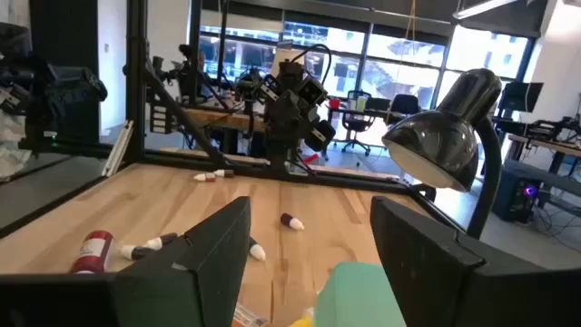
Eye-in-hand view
1. is the surface at [358, 55] more distant from the lens than the surface at [161, 212]
a) Yes
b) No
a)
2. How far does the surface at [297, 259] lie from the point of view of this shot?
a) 1.5 feet
b) 0.9 feet
a)
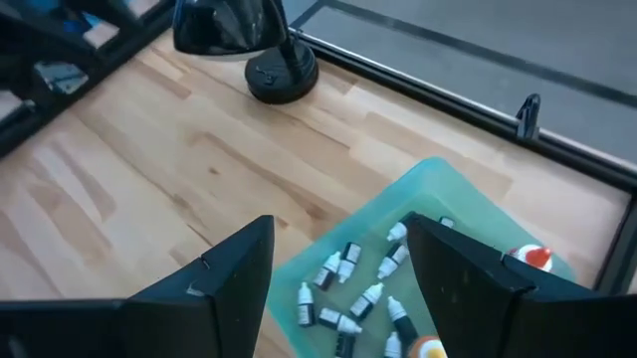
3. is the surface at [464, 36] more distant from the lens than the surface at [587, 123]
a) No
b) Yes
b)
4. How far does the surface at [194, 106] lie from the point of view of this shot?
a) 6.8 feet
b) 2.9 feet
c) 4.4 feet
d) 1.9 feet
d)
